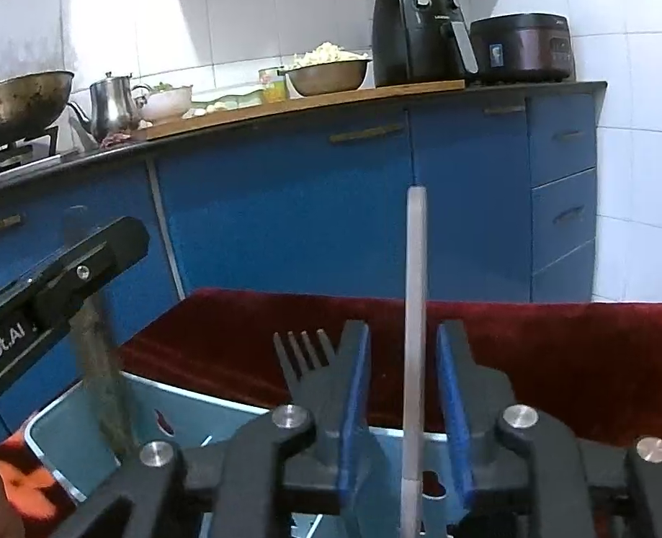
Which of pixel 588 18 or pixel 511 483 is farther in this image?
pixel 588 18

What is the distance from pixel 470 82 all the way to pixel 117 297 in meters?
0.896

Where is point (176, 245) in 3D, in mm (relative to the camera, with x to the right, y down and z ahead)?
(-231, -30, 631)

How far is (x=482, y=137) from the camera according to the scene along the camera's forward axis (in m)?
0.889

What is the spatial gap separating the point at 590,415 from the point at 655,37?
1212 mm

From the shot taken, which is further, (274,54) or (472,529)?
(274,54)

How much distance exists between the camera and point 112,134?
0.875m

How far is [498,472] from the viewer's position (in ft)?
0.228

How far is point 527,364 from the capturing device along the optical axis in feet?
0.988

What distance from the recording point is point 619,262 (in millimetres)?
1231

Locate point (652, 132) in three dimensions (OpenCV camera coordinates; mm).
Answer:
(924, -381, 987)

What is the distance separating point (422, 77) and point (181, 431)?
3.335 ft

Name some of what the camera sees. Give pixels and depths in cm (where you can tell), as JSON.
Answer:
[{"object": "black fork", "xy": [303, 359]}, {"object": "white stick", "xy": [415, 334]}, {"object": "holder", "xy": [60, 431], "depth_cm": 16.3}]

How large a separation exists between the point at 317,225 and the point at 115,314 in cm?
36.1

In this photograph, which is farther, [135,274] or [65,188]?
[135,274]

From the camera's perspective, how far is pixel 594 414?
23.4cm

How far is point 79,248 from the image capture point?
14.8 centimetres

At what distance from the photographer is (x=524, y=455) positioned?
7.1 cm
